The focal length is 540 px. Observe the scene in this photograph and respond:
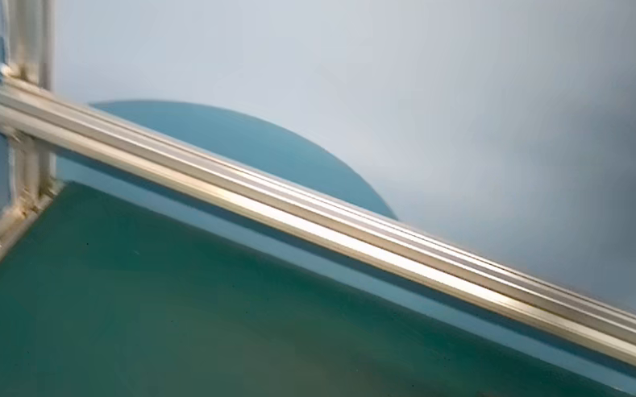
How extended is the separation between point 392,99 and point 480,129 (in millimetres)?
68

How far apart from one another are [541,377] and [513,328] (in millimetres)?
43

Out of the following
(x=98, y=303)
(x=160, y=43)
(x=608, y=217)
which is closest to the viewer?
(x=98, y=303)

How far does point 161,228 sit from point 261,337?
13.9 cm

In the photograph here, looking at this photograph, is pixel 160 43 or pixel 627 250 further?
pixel 627 250

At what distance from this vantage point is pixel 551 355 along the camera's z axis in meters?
0.531

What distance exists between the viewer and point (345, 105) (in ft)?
1.535

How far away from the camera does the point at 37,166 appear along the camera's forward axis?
1.574ft

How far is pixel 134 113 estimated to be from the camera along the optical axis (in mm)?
487

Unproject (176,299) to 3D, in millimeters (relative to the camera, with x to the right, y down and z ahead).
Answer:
(-119, 79, 433)

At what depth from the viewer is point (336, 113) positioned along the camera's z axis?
471 millimetres

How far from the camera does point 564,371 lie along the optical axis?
1.733 feet

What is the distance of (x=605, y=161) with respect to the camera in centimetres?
46.9

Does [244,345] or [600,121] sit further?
[600,121]

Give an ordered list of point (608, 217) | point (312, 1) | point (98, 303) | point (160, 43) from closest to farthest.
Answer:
point (98, 303) < point (312, 1) < point (160, 43) < point (608, 217)

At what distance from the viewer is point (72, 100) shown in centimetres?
45.2

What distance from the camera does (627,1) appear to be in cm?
41.4

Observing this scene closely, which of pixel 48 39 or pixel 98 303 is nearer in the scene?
pixel 98 303

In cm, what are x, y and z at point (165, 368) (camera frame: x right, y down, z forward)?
(-11.3, 11.9, 38.1)

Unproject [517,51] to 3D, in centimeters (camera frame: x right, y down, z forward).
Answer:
(12.9, -9.1, 43.4)

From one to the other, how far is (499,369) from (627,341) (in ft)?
0.311

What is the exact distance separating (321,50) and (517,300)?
0.799ft

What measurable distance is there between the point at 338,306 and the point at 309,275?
3.8 centimetres
